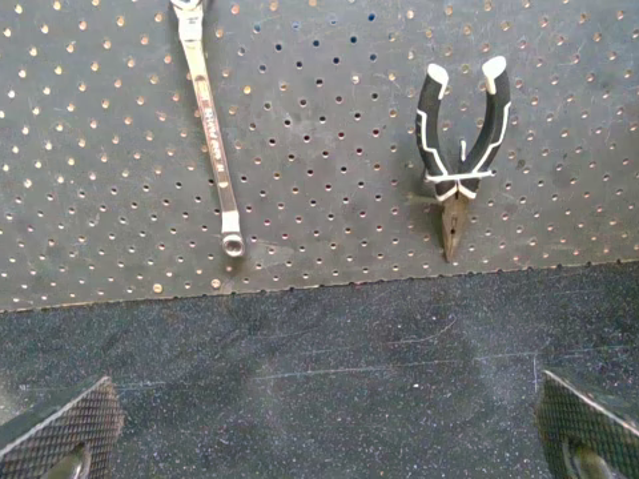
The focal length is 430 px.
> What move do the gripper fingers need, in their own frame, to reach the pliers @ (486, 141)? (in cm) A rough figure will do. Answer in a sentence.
For the tool tip to get to the pliers @ (486, 141), move it 10 cm right, 0 cm up and 24 cm forward.
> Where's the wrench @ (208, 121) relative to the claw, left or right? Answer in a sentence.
To reach the wrench @ (208, 121), the hand has to go left.
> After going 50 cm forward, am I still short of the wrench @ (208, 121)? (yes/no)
no
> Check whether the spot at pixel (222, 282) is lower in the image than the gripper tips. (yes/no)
No.
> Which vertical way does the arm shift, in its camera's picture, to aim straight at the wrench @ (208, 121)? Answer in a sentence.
In this camera frame, the fingers aim at the wrench @ (208, 121) once they move up.
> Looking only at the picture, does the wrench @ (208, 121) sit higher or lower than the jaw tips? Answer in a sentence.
In the picture, the wrench @ (208, 121) appears higher than the jaw tips.
